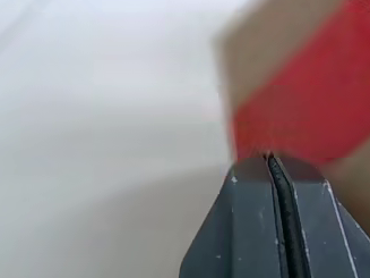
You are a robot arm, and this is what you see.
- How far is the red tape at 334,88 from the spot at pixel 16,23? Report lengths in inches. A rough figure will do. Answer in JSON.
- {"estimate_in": 9}
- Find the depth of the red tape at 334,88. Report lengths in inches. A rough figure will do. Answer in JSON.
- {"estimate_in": 4}
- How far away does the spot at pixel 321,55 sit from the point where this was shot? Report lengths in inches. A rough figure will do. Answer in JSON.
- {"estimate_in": 4}
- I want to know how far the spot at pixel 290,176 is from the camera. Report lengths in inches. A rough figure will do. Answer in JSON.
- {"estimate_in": 3}
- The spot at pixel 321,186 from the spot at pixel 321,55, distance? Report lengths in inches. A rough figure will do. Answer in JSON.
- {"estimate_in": 2}
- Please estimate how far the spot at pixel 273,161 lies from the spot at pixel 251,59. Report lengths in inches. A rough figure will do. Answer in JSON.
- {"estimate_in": 3}
